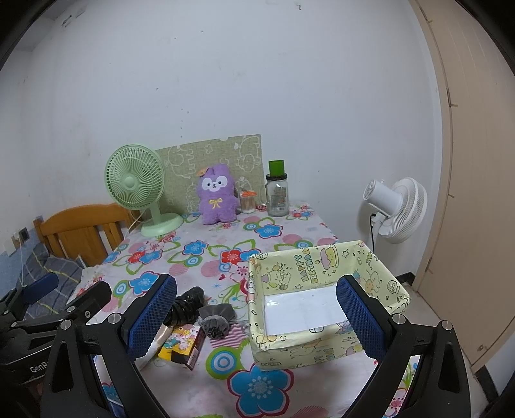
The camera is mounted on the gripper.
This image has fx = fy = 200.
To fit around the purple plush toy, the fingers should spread 12.4 cm.
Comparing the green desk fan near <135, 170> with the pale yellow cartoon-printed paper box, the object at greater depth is the green desk fan.
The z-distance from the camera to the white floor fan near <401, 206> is 62.6 cm.
